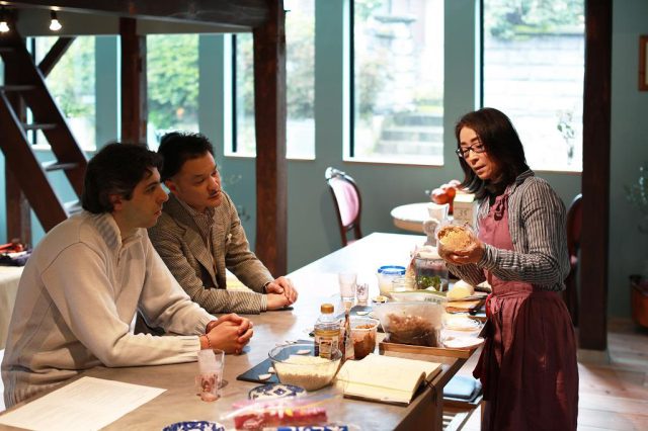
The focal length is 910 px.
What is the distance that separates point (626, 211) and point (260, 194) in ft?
8.93

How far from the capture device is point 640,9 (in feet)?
20.7

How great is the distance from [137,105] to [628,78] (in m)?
3.62

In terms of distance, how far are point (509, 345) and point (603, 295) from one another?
8.64 feet

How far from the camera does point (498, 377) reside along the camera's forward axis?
3162 mm

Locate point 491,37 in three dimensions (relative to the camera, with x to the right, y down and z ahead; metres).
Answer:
(1.29, -1.37, 6.99)

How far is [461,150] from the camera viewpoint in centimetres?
309

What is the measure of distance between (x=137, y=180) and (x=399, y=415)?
41.1 inches

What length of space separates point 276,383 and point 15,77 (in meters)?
5.22

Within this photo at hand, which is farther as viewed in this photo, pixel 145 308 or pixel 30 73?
pixel 30 73

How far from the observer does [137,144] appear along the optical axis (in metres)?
2.74

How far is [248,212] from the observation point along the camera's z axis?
26.0ft

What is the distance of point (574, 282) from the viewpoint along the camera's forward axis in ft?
20.7

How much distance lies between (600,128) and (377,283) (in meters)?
2.27

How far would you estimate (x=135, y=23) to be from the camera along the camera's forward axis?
6773 mm

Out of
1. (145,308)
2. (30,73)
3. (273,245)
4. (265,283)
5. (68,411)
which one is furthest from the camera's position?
(30,73)

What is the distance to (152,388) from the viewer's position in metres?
2.35

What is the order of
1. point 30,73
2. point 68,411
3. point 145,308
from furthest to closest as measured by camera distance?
point 30,73
point 145,308
point 68,411

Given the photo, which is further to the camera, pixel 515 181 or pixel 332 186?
pixel 332 186

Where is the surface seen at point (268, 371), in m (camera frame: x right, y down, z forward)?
(-0.15, 0.43, 2.47)

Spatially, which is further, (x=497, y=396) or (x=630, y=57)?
(x=630, y=57)

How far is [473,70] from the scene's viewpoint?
271 inches

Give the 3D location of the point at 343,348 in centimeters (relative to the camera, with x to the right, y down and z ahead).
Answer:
(6, 38, 259)
